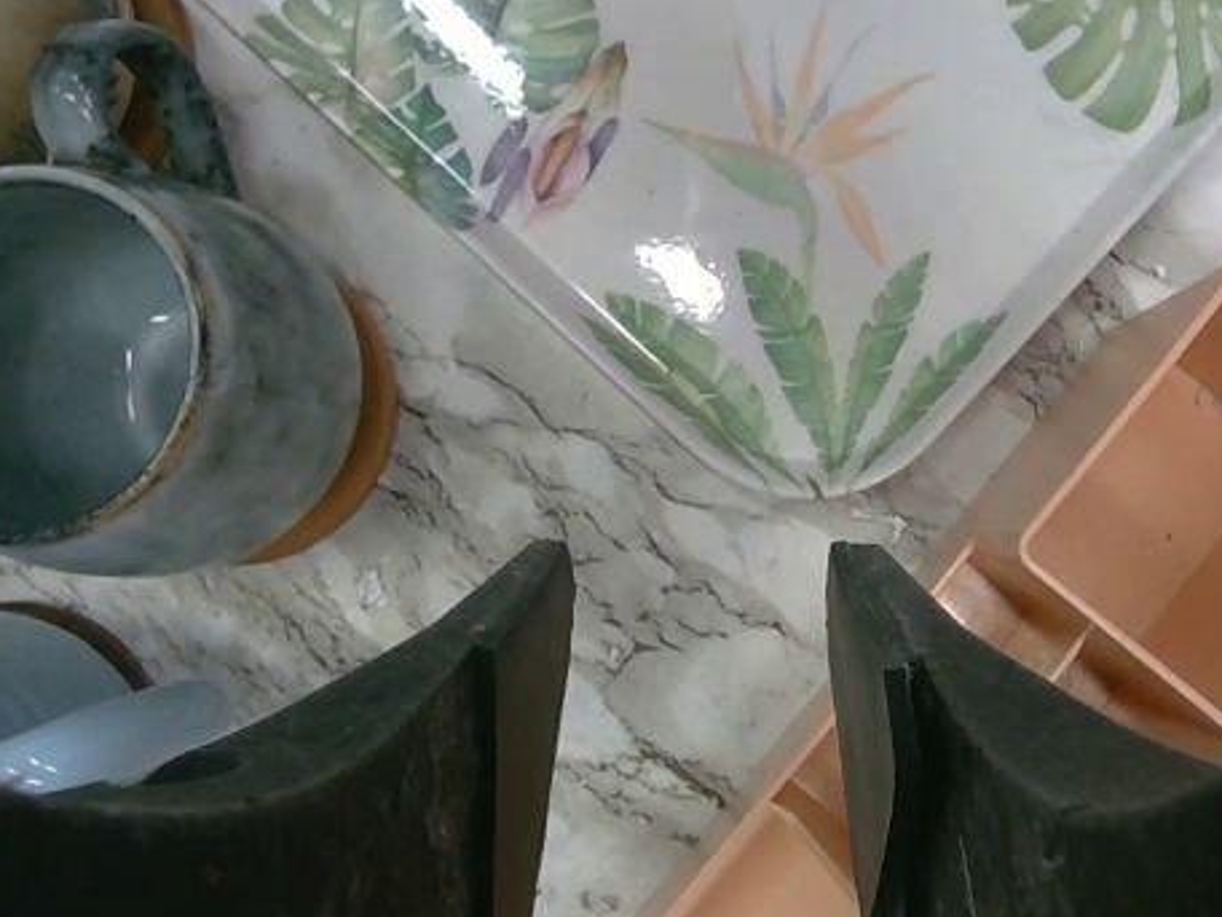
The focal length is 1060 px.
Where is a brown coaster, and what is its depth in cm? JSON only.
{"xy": [376, 433], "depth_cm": 29.4}
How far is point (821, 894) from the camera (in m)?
0.269
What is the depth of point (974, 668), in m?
0.095
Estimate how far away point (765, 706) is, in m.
0.299
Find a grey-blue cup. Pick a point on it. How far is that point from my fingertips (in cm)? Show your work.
Where the fingertips would meet: at (699, 561), depth ≈ 14.9 cm
Grey-blue cup: at (127, 360), depth ≈ 29.1 cm
Forward = object depth - fingertip depth = 29.1 - 14.9 = 14.2 cm
Right of the fingertips ≈ -16.6 cm
Down from the fingertips ≈ -3.8 cm
Total distance = sqrt(forward^2 + right^2 + down^2) = sqrt(14.2^2 + (-16.6)^2 + (-3.8)^2) = 22.2 cm
